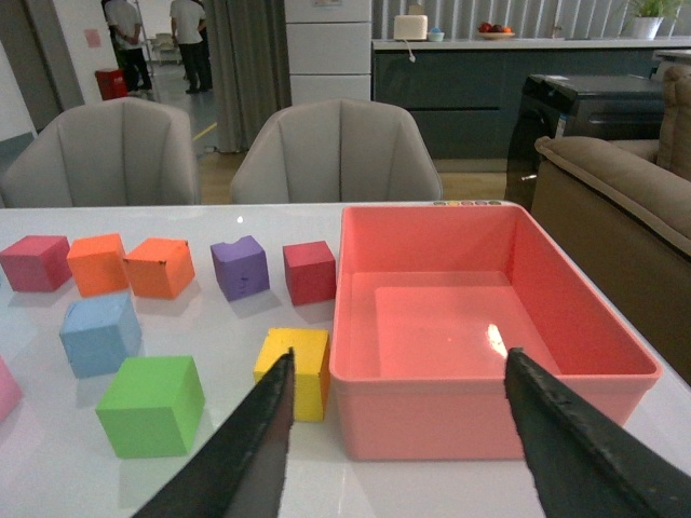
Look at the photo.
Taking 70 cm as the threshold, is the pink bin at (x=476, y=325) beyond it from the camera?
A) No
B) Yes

A) No

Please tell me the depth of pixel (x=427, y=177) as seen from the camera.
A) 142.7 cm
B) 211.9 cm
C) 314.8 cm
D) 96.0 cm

D) 96.0 cm

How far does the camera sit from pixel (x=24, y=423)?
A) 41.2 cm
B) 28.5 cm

A) 41.2 cm

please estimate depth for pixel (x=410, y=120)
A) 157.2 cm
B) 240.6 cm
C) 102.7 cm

C) 102.7 cm

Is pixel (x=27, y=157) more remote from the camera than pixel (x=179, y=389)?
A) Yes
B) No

A) Yes

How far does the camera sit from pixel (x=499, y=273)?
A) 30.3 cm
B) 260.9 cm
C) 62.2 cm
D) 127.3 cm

C) 62.2 cm

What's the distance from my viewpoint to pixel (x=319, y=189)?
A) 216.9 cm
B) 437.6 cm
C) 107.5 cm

C) 107.5 cm

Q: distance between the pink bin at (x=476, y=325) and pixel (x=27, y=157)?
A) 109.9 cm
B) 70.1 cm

A) 109.9 cm

